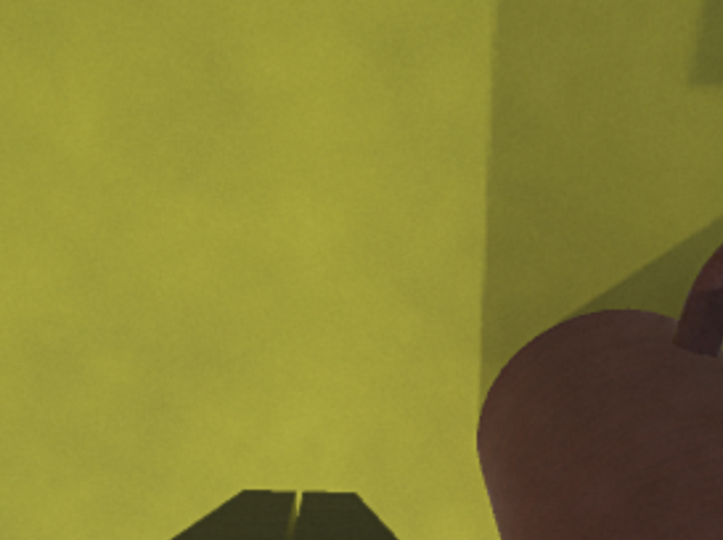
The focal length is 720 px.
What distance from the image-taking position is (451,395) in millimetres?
190

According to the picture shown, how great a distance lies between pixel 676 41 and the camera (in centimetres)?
16.8

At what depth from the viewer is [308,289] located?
7.25 inches

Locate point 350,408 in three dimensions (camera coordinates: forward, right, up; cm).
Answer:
(19.2, -0.3, -3.8)

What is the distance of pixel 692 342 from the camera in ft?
0.506

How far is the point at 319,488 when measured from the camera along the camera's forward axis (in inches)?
7.79

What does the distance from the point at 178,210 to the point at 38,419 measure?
0.071 meters

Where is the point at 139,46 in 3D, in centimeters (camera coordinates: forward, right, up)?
(17.1, -5.1, 5.1)

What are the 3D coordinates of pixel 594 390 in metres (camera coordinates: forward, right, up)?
(0.146, 0.048, -0.025)

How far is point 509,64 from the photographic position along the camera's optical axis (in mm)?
170

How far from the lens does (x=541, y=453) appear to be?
14.3 centimetres

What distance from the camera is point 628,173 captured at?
176 millimetres

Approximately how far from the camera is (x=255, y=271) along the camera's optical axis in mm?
183
